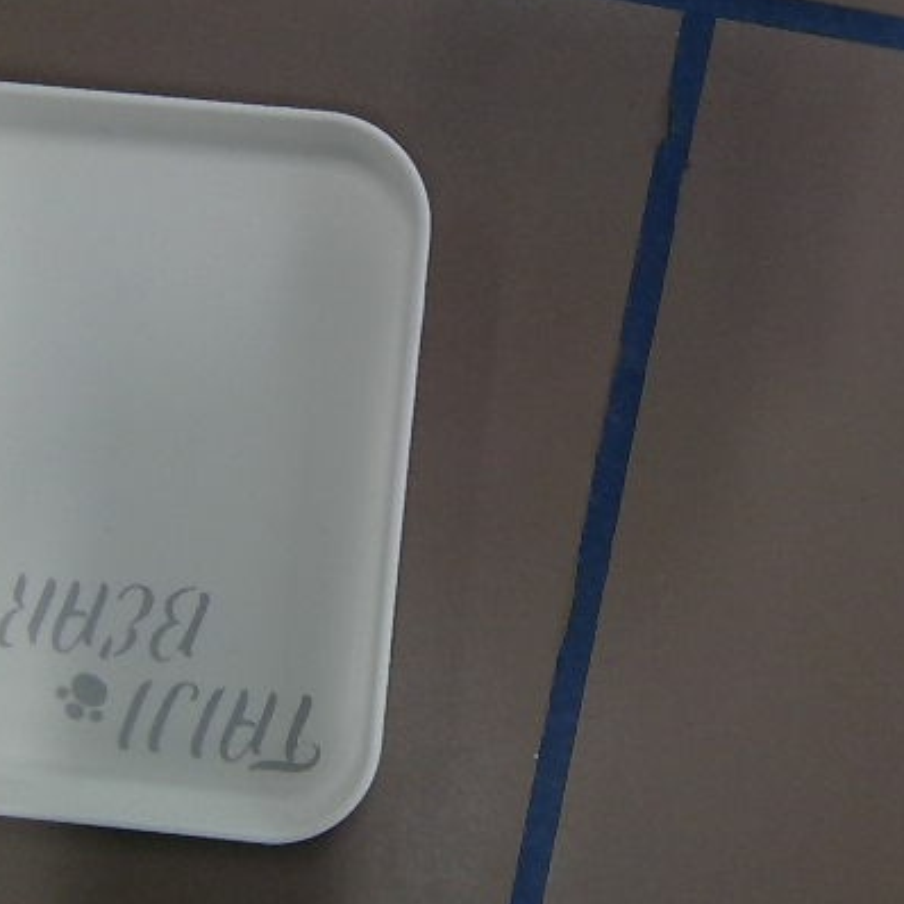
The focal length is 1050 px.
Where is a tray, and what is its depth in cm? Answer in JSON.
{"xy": [126, 366], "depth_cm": 32.9}
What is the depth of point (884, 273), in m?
0.326
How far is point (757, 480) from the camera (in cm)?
32.9
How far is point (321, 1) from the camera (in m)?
0.324
